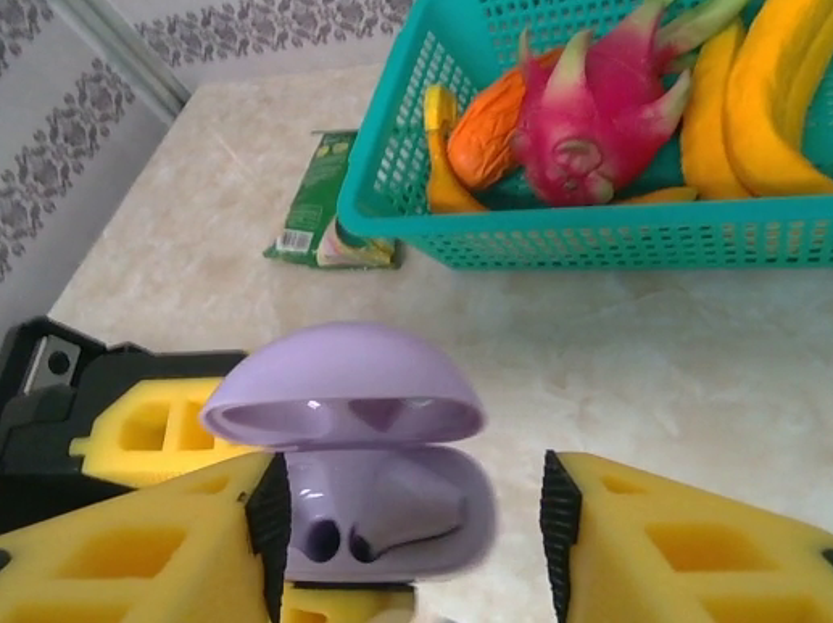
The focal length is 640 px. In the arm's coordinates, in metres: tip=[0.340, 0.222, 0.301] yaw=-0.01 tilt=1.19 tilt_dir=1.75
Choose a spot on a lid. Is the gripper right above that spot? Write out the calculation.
Lid: pixel (339, 383)
Spot straight below the gripper: (449, 508)
Error right in the picture ≈ -0.008 m
Error up in the picture ≈ 0.014 m
Picture right, in the arm's axes = (cos(yaw), sin(yaw)) = (cos(-0.01), sin(-0.01)) = (1.000, -0.010)
Picture up, in the arm's axes = (-sin(yaw), cos(yaw)) = (0.010, 1.000)
Move = error right × picture right + error up × picture up = -0.008 × (1.000, -0.010) + 0.014 × (0.010, 1.000) = (-0.008, 0.014) m
Goal = tip + move = (0.340, 0.222) + (-0.008, 0.014) = (0.332, 0.236) m
Distance to move = √((-0.008)² + 0.014²) = 0.016 m
Lined up (within 0.02 m)? 0.016 < 0.02, so yes
